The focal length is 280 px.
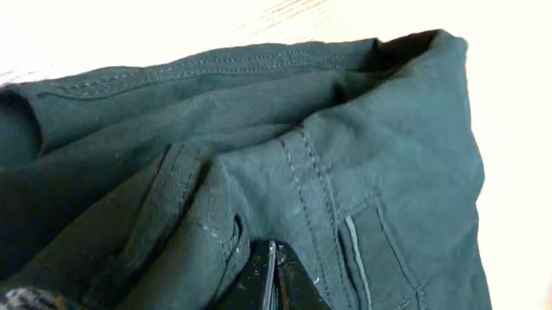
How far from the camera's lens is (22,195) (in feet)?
0.338

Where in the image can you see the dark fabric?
(346,155)

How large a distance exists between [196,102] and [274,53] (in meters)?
0.061

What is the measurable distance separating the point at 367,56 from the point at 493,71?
23.0 cm

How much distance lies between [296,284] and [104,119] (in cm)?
11.1

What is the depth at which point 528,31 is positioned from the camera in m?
0.369

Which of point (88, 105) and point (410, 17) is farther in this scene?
point (410, 17)

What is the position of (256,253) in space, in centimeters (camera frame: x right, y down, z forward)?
(-0.6, 2.8, 8.1)

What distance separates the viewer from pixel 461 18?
28.5cm

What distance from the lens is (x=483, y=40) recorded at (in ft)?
1.012

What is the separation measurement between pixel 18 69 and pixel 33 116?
0.80 inches

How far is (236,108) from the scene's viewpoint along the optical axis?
0.144 m

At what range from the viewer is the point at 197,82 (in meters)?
0.145

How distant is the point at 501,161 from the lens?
328mm

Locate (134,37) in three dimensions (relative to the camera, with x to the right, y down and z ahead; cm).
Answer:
(-7.0, -5.8, 13.5)

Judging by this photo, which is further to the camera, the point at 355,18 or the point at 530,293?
the point at 530,293

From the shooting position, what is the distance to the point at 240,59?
157 mm

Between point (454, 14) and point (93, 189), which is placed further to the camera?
point (454, 14)
